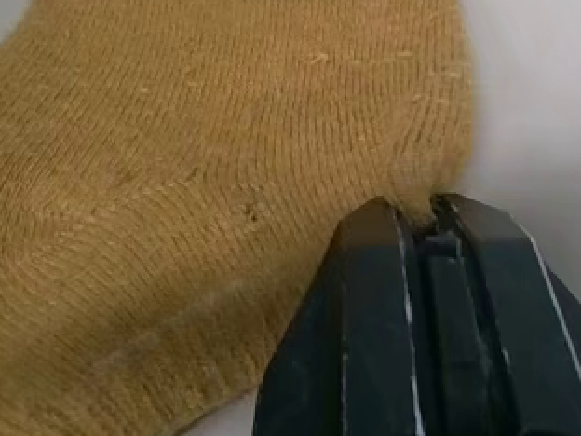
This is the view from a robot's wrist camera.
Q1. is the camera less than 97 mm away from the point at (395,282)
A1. Yes.

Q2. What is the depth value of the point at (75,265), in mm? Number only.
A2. 97

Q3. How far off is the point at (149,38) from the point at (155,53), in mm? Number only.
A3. 3

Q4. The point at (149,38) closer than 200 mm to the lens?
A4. Yes.

